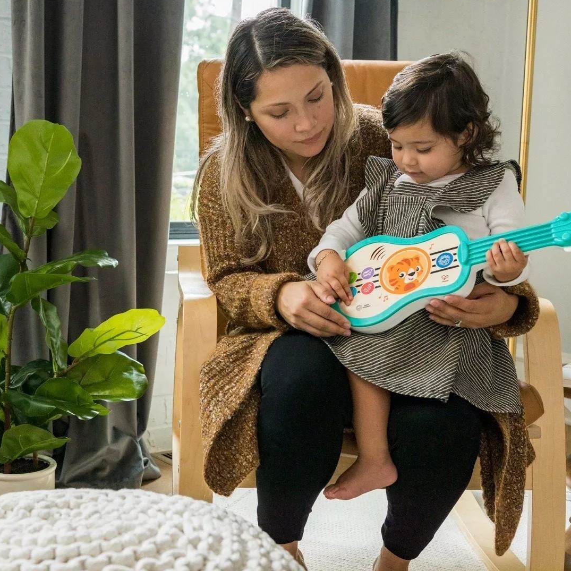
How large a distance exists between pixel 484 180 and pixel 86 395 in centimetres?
82

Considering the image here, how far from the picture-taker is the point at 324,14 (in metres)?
2.10

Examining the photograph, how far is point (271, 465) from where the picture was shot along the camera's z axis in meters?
1.09

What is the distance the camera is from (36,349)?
1.75m

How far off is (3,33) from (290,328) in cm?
108

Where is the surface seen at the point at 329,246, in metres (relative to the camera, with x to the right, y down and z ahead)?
(0.07, -0.07, 1.24)

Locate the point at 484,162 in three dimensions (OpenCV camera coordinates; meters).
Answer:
(0.33, -0.20, 1.20)

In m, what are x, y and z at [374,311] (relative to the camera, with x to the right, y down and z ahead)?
(0.14, 0.04, 1.11)

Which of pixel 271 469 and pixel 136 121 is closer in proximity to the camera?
pixel 271 469

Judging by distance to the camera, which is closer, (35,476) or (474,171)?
(474,171)

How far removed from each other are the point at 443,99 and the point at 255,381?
53 centimetres

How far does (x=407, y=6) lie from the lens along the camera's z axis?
236 centimetres

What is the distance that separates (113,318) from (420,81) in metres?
0.75

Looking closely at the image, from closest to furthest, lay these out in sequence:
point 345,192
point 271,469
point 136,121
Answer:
point 271,469
point 345,192
point 136,121

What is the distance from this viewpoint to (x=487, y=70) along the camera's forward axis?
2440 millimetres

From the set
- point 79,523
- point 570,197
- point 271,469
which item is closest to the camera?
point 79,523

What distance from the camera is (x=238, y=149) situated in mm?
1341

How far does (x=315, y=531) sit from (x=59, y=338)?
0.71m

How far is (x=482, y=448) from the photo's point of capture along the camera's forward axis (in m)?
1.15

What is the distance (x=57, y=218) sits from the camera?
4.94 feet

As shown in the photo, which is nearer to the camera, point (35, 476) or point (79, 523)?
point (79, 523)

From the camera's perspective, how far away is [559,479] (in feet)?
4.22

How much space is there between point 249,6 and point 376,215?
1.23 meters
